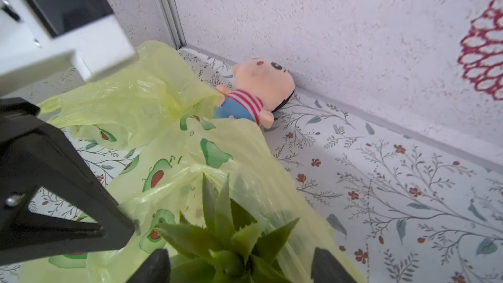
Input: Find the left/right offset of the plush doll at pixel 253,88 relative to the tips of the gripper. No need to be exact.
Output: right 2 cm
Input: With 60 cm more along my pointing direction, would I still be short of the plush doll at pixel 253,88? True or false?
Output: false
